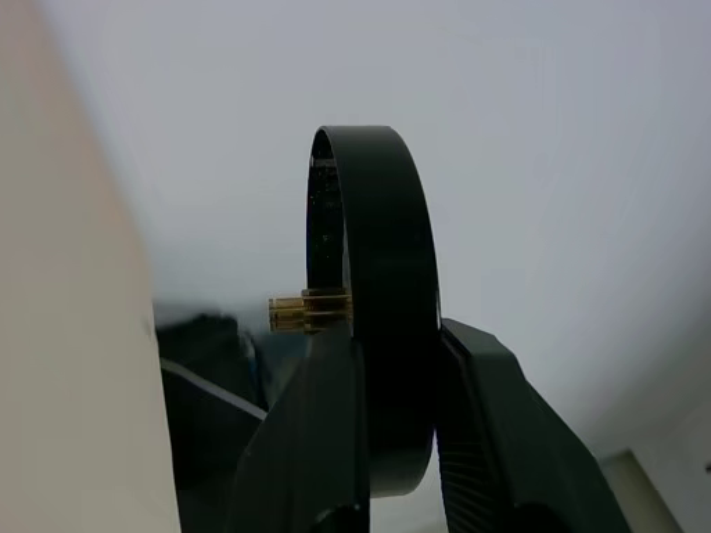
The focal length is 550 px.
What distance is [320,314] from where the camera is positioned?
121mm

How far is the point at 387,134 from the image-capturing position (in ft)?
0.353

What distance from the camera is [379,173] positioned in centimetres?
9.9

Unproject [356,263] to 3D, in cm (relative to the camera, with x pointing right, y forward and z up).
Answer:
(0.0, 8.9, 0.0)

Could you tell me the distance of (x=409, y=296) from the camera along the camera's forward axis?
3.43 inches

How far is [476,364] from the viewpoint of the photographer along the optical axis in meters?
0.074

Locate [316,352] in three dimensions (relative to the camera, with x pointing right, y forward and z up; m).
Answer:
(-0.006, 0.081, -0.013)

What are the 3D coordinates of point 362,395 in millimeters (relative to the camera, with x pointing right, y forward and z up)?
(1, 70, -17)

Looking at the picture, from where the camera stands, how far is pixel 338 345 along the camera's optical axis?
81 mm

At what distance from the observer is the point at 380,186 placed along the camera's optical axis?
0.317 feet

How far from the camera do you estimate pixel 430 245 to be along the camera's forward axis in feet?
0.303

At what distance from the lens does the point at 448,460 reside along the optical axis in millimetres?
80
